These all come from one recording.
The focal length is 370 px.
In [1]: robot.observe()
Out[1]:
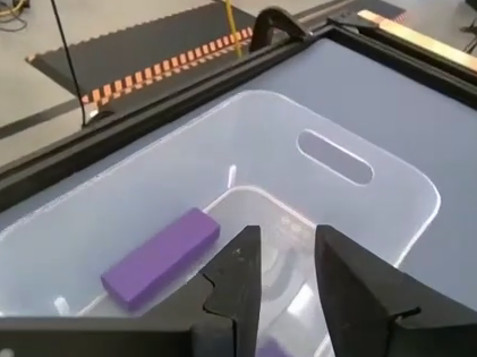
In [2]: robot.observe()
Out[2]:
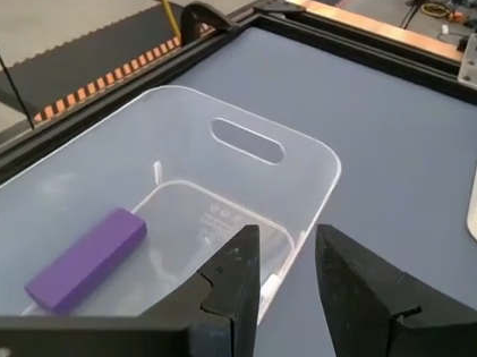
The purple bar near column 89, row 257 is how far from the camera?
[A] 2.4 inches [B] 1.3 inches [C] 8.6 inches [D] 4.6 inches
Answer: [C] 8.6 inches
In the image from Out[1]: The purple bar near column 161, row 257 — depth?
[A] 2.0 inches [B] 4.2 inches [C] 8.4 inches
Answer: [C] 8.4 inches
